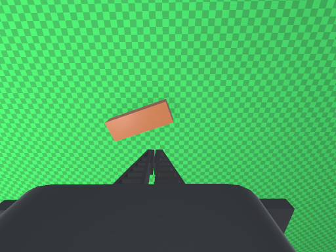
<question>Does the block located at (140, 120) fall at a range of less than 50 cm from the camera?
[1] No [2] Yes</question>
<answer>[2]</answer>
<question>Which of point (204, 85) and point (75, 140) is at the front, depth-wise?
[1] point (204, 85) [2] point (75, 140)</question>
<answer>[1]</answer>
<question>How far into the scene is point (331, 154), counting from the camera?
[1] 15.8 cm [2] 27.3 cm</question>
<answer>[2]</answer>
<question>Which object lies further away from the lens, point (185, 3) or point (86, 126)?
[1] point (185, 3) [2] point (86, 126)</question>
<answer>[2]</answer>
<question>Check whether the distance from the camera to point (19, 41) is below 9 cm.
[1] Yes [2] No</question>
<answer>[2]</answer>
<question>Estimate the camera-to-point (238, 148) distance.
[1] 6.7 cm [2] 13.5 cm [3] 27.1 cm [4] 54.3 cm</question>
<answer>[3]</answer>
